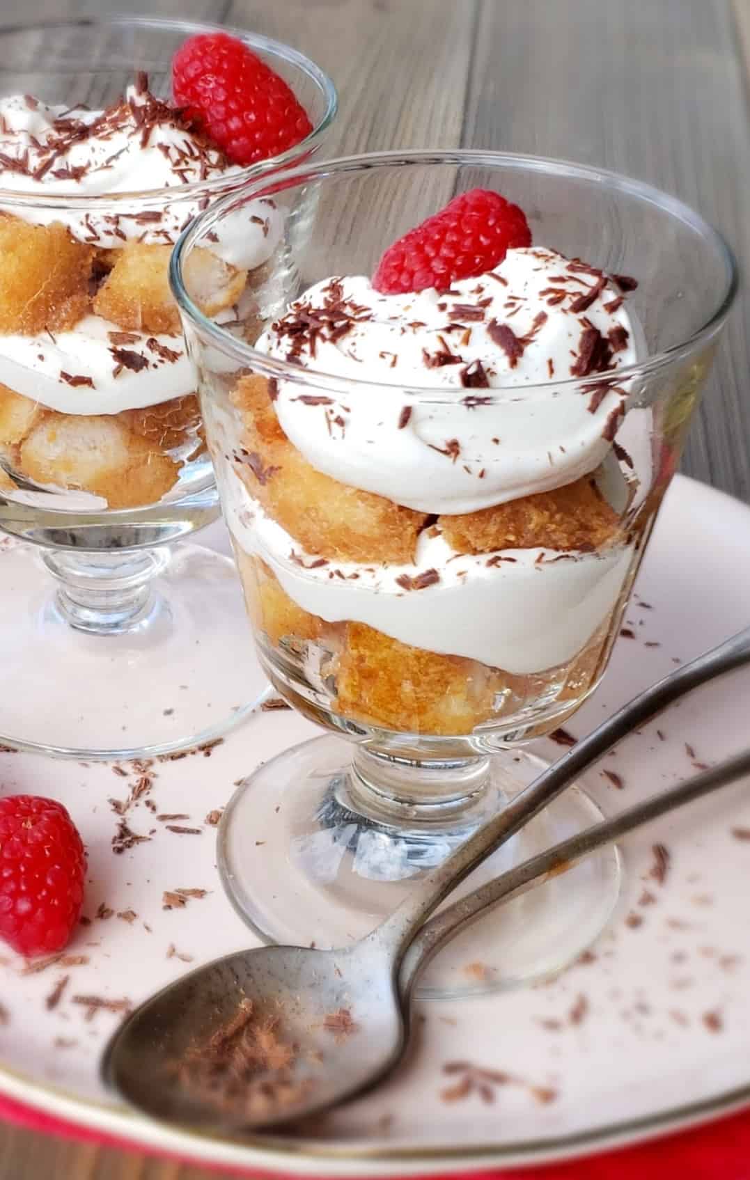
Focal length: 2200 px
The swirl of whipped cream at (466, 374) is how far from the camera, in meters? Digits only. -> 0.31
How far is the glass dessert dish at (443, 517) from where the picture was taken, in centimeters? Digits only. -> 32
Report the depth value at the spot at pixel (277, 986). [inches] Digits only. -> 13
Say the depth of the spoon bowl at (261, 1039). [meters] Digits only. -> 0.32
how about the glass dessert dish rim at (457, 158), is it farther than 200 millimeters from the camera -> yes
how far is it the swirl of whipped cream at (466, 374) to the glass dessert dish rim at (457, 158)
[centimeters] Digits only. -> 8
